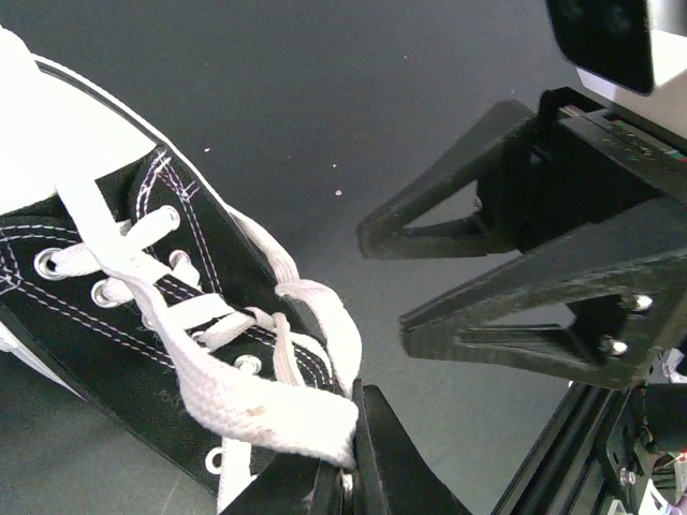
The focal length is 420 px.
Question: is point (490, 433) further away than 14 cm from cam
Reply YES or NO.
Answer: YES

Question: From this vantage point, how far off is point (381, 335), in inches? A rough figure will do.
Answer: Around 10 in

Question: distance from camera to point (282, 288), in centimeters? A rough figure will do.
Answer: Around 17 cm

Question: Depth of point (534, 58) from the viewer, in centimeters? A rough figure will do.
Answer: Around 49 cm

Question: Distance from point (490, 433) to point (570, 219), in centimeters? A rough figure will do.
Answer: Around 18 cm

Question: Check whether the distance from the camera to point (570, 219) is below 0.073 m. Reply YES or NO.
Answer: NO

